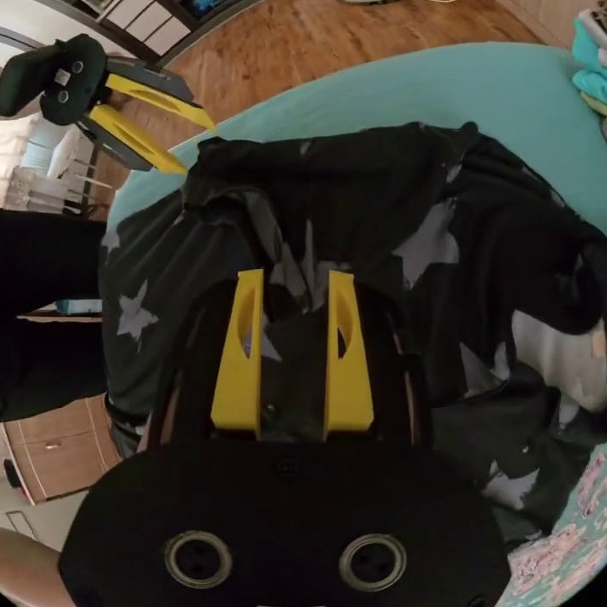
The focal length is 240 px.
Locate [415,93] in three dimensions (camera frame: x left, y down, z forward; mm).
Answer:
(-125, -217, 182)

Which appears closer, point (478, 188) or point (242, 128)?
point (478, 188)

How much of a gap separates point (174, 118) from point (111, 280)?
65.69 inches

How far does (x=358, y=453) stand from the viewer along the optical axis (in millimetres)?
51

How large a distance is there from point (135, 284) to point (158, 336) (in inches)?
3.46

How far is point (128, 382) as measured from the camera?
0.300 m

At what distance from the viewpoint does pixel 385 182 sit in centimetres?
19.4

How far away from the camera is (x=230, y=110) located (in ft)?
3.379

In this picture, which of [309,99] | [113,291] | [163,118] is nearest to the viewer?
[309,99]

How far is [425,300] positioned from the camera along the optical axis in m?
0.189

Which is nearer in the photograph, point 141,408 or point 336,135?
point 336,135

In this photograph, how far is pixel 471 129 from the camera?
0.161 meters

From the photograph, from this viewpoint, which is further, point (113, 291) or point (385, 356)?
point (113, 291)

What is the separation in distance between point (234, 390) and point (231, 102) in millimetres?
1537

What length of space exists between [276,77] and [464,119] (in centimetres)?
126.6

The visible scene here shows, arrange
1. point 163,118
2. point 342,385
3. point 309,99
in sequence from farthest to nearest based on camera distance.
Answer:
point 163,118 > point 309,99 > point 342,385

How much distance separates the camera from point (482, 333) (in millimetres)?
163

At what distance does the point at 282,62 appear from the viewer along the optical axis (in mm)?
899

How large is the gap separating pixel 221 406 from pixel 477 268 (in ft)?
0.668

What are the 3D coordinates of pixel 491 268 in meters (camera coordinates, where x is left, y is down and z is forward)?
(-0.154, -0.024, 0.165)

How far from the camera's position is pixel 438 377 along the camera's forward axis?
178 mm

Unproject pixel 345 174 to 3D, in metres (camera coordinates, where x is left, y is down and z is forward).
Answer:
(-0.040, -0.118, 0.205)

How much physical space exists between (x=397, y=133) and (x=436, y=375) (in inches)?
8.58
